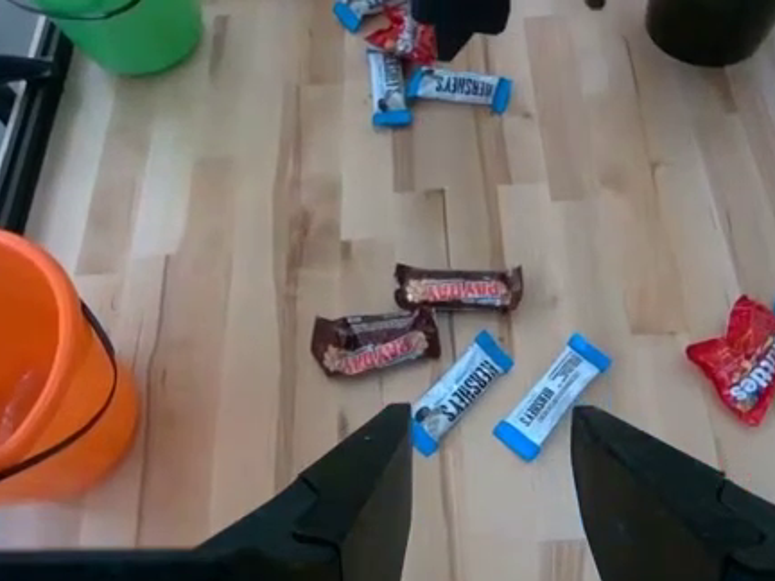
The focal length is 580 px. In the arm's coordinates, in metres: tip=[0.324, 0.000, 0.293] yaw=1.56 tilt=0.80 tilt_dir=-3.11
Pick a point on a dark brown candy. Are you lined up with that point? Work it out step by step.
Dark brown candy: at (361, 343)
Where the gripper would land if lowered straight down: (478, 556)
Error right in the picture: about -0.082 m
Error up in the picture: about 0.142 m
Picture right, in the arm's axes = (cos(yaw), sin(yaw)) = (cos(1.56), sin(1.56)) = (0.011, 1.000)
Picture up, in the arm's axes = (-sin(yaw), cos(yaw)) = (-1.000, 0.011)
Move = error right * picture right + error up * picture up = -0.082 * (0.011, 1.000) + 0.142 * (-1.000, 0.011) = (-0.143, -0.080) m
Target = tip + move = (0.324, 0.000) + (-0.143, -0.080) = (0.181, -0.080) m
Distance to move = sqrt((-0.143)^2 + (-0.080)^2) = 0.164 m
Lined up (within 0.02 m)? 0.164 >= 0.02, so no
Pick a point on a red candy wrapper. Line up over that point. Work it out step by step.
Red candy wrapper: at (752, 361)
Where the gripper would land if lowered straight down: (478, 556)
Error right in the picture: about 0.192 m
Error up in the picture: about 0.124 m
Picture right, in the arm's axes = (cos(yaw), sin(yaw)) = (cos(1.56), sin(1.56)) = (0.011, 1.000)
Picture up, in the arm's axes = (-sin(yaw), cos(yaw)) = (-1.000, 0.011)
Move = error right * picture right + error up * picture up = 0.192 * (0.011, 1.000) + 0.124 * (-1.000, 0.011) = (-0.122, 0.193) m
Target = tip + move = (0.324, 0.000) + (-0.122, 0.193) = (0.202, 0.193) m
Distance to move = sqrt((-0.122)^2 + 0.193^2) = 0.228 m
Lined up already (within 0.02 m)? 0.228 >= 0.02, so no
